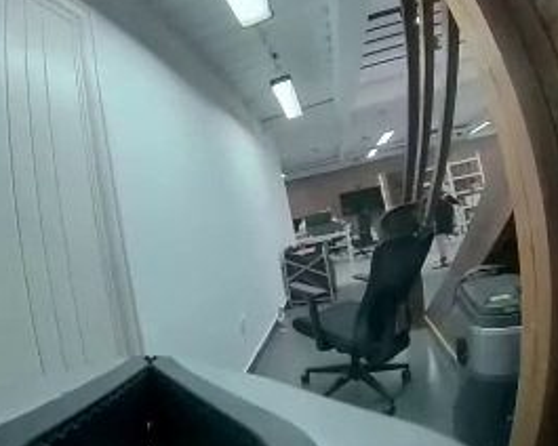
(1) Give me the depth of the surface at (249,167). (Unit: meters) Number only.
Solution: 2.86
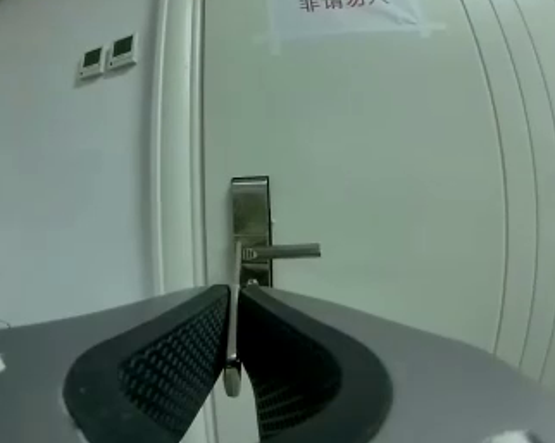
(2) Give me the depth of the surface at (219,254). (Unit: meters) Number only.
Solution: 0.47
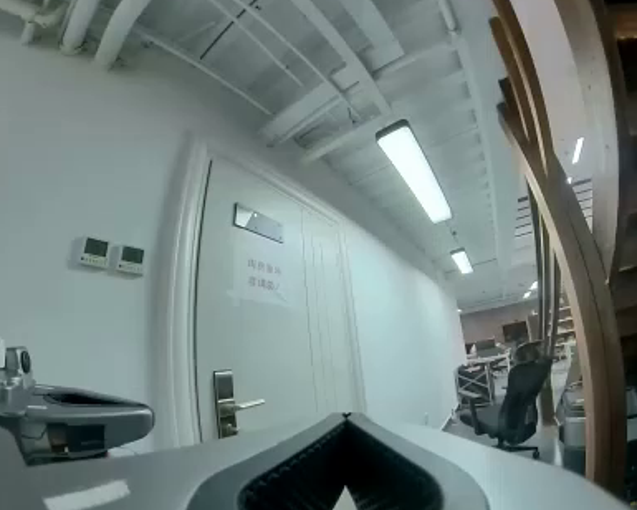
(3) Give me the depth of the surface at (177,333). (Unit: meters) Number only.
Solution: 0.69
